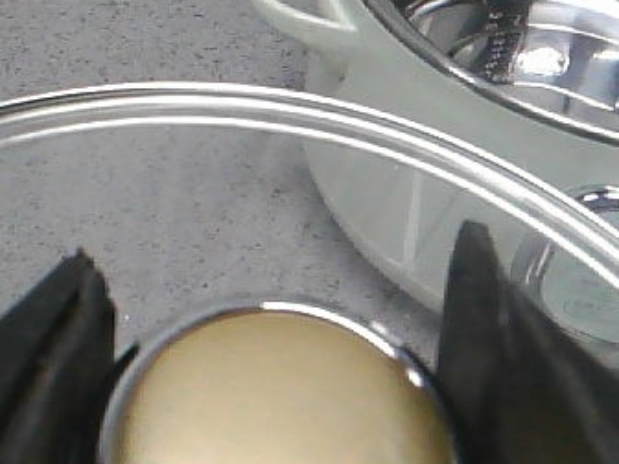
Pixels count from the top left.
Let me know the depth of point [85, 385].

10.6 centimeters.

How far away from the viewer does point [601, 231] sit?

18.3 centimeters.

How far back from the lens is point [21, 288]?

38.6 centimeters.

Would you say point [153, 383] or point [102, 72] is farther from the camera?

Point [102, 72].

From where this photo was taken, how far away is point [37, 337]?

9.6 centimeters.

